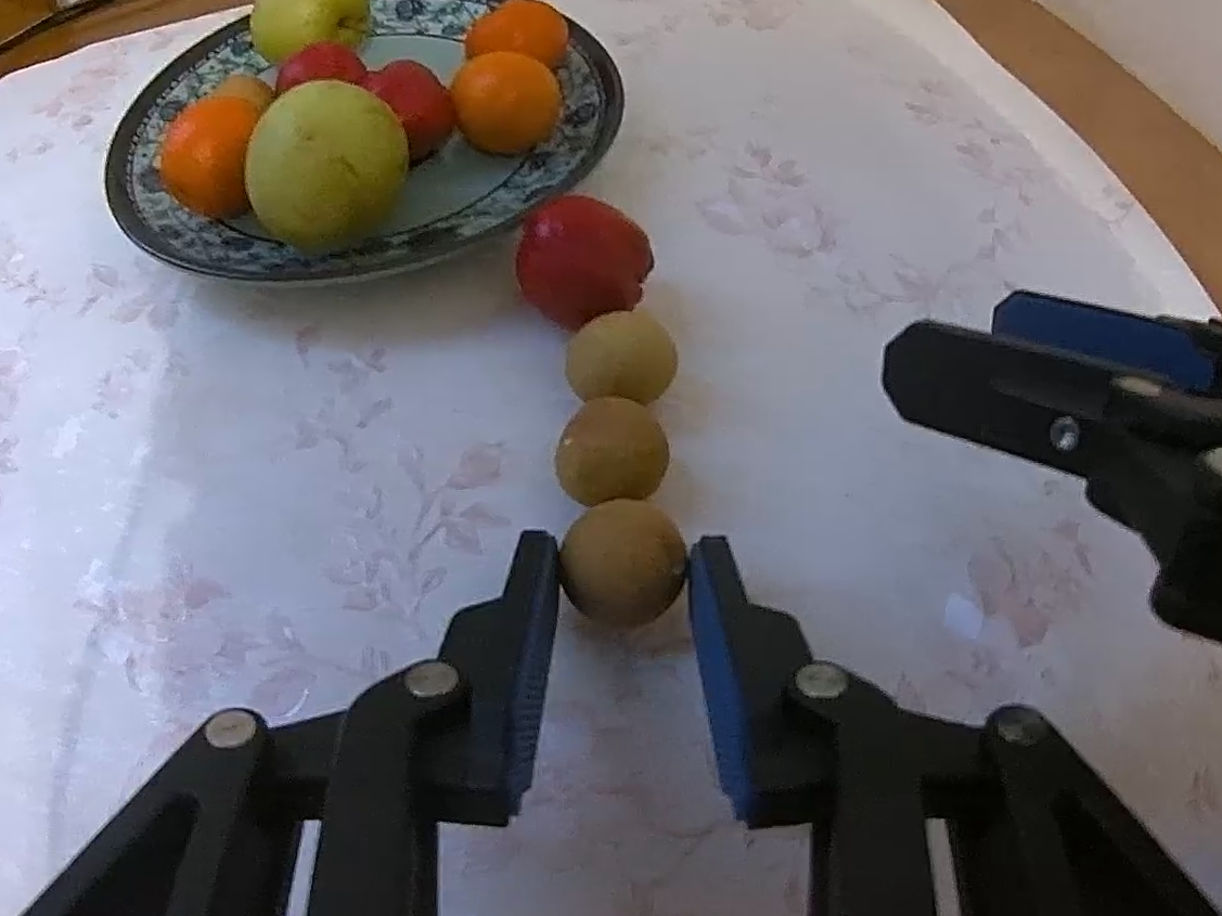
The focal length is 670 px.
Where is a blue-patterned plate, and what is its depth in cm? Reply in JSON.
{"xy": [466, 196], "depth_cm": 18.5}
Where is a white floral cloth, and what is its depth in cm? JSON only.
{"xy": [99, 500], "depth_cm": 12.2}
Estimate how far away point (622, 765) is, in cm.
11.5
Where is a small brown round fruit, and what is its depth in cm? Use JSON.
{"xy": [622, 553], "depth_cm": 11.4}
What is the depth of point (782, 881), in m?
0.10
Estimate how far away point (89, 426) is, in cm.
13.1
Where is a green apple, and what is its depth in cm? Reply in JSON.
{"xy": [309, 5], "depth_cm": 18.5}
